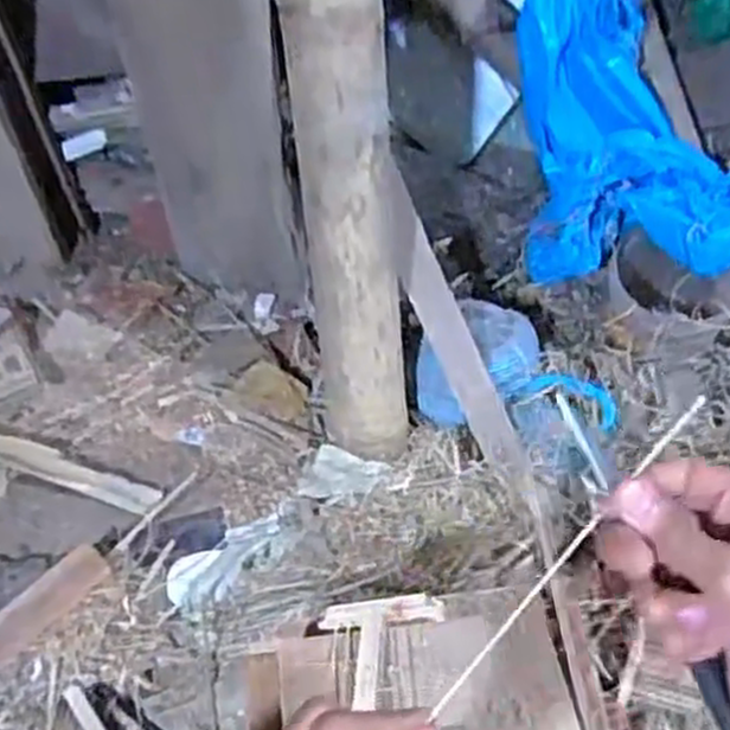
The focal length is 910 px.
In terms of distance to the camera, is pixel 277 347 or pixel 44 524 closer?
pixel 44 524

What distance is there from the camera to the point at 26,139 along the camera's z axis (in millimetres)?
1149

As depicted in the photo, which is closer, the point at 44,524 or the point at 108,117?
the point at 44,524

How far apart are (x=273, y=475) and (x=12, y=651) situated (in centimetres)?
30.3

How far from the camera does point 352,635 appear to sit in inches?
25.11

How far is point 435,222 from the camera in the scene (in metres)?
1.14

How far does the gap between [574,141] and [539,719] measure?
1.970ft

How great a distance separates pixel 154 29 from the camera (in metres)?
0.99

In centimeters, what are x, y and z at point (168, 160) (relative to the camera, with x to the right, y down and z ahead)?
(-20.9, -21.5, 106.4)

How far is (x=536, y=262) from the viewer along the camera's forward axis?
1.02m

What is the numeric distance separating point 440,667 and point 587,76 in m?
0.61

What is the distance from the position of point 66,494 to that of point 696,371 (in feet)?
2.27

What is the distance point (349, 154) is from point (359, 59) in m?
0.07

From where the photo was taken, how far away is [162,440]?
1036mm

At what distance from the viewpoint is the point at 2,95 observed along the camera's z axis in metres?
1.11

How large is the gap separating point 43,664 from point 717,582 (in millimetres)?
718

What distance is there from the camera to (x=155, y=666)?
0.85 m

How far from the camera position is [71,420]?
3.455 ft

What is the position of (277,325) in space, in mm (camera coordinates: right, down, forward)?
(-99, -40, 1116)

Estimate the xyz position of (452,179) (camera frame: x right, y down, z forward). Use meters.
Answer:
(0.111, -0.218, 1.145)
